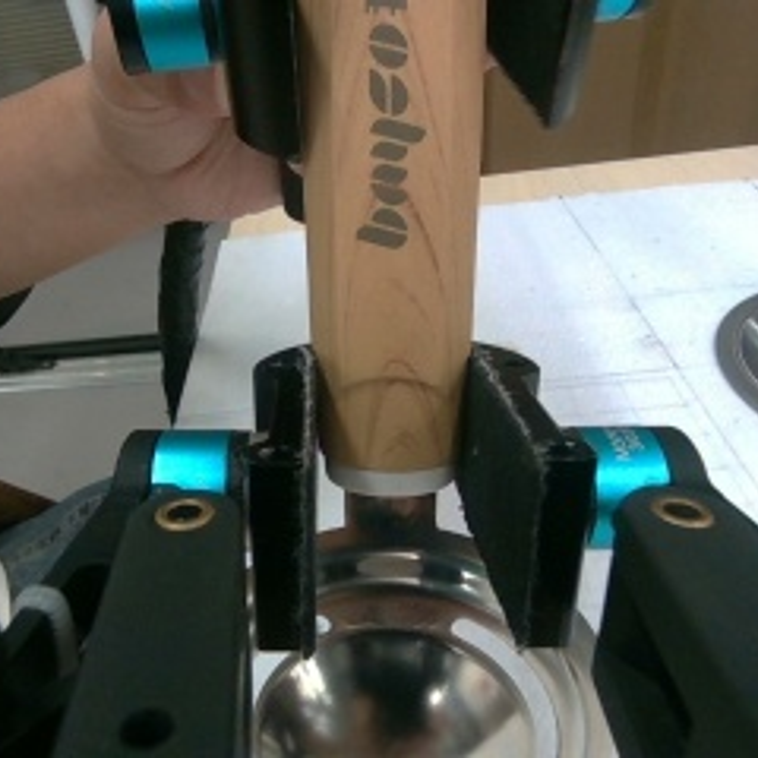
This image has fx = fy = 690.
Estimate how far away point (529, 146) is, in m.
1.87
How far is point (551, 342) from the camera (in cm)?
35.9
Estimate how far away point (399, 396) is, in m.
0.10
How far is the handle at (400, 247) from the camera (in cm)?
9.4
